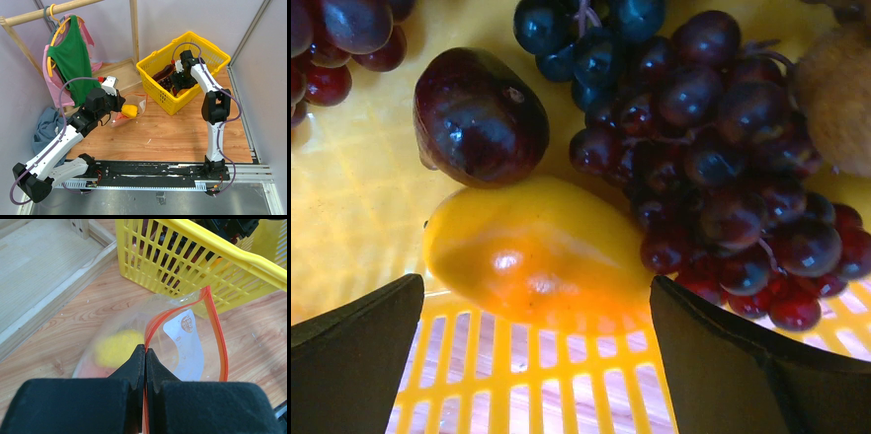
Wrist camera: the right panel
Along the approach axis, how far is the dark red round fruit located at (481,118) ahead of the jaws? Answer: approximately 2.7 cm
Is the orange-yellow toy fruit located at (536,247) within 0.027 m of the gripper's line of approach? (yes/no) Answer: yes
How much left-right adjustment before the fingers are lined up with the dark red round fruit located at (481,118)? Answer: left by 1.6 cm
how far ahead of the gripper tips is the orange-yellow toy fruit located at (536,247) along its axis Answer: approximately 0.8 cm
